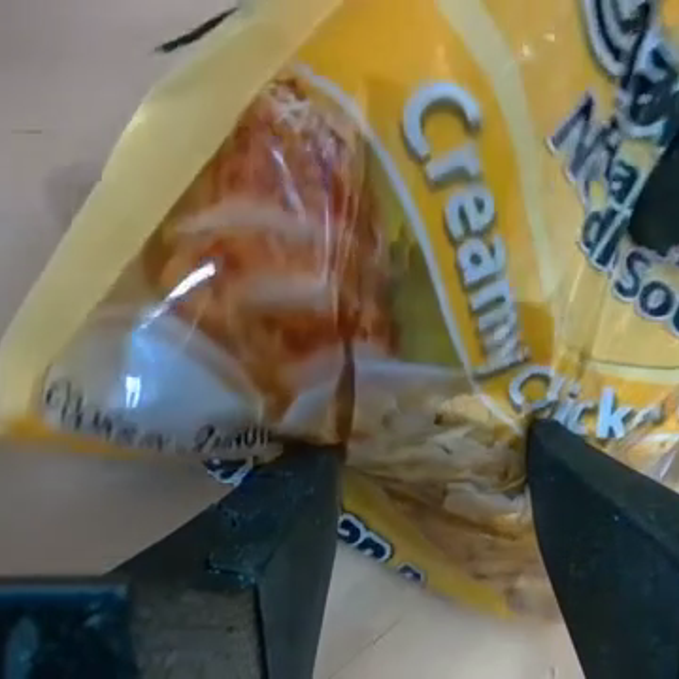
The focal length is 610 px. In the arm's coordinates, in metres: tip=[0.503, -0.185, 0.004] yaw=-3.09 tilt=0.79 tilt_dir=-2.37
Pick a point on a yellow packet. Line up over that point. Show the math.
Yellow packet: pixel (393, 359)
Where the gripper would land: (435, 452)
Gap right in the picture: about -0.014 m
Gap up in the picture: about 0.015 m
Picture right, in the arm's axes = (cos(yaw), sin(yaw)) = (cos(-3.09), sin(-3.09)) = (-0.999, -0.052)
Picture up, in the arm's axes = (-sin(yaw), cos(yaw)) = (0.052, -0.999)
Move = gap right * picture right + gap up * picture up = -0.014 * (-0.999, -0.052) + 0.015 * (0.052, -0.999) = (0.015, -0.014) m
Target = tip + move = (0.503, -0.185) + (0.015, -0.014) = (0.518, -0.199) m
Distance to move = sqrt(0.015^2 + (-0.014)^2) = 0.021 m
Lined up to begin with (within 0.02 m)? 0.021 >= 0.02, so no
